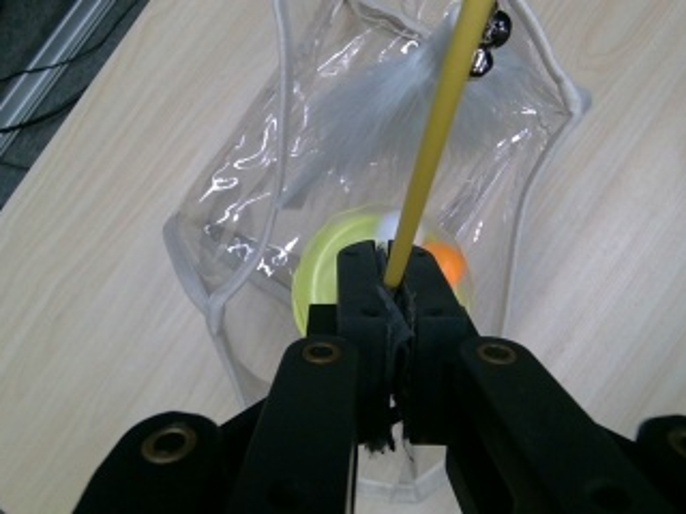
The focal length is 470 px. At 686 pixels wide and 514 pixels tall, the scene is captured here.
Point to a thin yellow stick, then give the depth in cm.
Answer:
(434, 138), 8.4 cm

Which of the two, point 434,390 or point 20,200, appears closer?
point 434,390

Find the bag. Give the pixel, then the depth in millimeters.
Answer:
[241,183], 383 millimeters

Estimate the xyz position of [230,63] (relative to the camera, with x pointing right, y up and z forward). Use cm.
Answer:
(-9.6, 16.6, 39.3)

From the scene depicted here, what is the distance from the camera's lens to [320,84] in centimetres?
38.3

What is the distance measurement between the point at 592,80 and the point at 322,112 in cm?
22.1

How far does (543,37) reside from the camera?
0.352 meters

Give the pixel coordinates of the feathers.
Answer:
[369, 118]

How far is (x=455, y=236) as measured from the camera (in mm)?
371

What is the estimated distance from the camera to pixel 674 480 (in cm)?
5.4

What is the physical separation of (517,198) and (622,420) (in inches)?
7.44

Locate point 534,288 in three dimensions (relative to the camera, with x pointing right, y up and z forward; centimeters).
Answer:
(15.1, -2.4, 36.5)

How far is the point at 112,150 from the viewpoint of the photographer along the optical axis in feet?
1.296

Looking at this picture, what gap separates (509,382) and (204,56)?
0.406 metres

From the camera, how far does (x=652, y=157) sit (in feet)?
1.207

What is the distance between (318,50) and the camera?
38.3 centimetres

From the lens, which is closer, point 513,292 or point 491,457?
point 491,457

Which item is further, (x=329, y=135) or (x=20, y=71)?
(x=20, y=71)

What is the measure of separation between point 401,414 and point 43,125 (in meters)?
1.235

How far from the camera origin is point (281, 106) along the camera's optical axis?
383 millimetres
